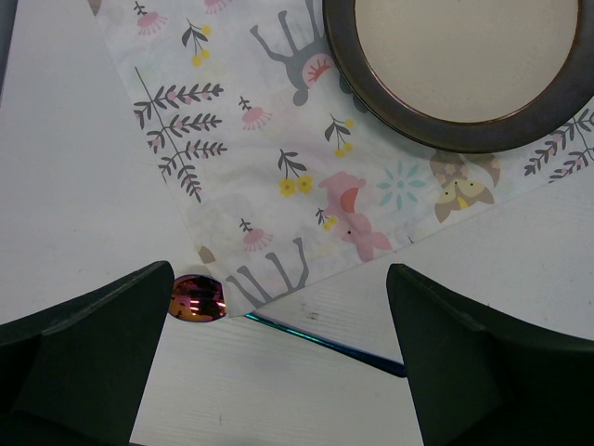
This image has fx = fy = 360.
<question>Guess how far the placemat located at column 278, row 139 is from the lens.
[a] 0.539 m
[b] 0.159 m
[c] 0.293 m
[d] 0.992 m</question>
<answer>c</answer>
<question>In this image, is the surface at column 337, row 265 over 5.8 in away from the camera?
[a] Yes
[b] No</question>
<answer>a</answer>
